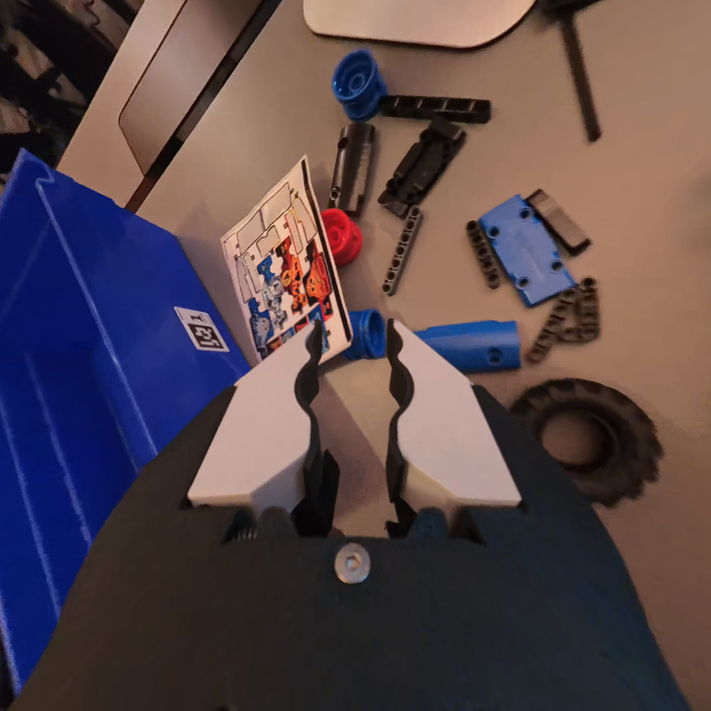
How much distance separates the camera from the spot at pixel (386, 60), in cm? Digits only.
19.9
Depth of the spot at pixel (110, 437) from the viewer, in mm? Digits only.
308
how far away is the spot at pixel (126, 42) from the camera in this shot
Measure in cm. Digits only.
32.9
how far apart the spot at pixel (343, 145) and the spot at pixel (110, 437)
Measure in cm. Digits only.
35.1
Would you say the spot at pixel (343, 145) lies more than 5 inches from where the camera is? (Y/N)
Y
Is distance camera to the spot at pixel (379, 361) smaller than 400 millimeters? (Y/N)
Y
